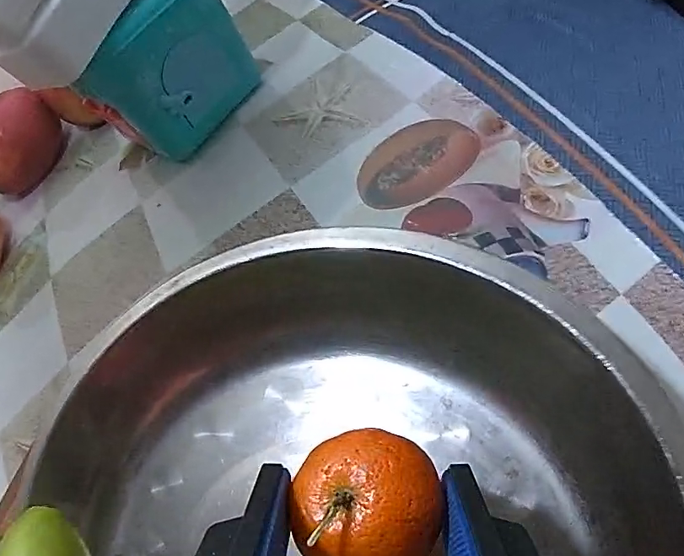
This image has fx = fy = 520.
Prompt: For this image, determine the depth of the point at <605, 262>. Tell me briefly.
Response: It's 0.160 m away.

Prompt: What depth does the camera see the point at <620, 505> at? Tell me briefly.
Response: That's 0.114 m.

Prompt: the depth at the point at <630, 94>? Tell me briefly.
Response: Approximately 0.190 m.

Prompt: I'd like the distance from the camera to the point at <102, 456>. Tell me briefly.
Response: 0.177 m, roughly.

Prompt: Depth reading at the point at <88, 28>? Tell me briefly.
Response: It's 0.177 m away.

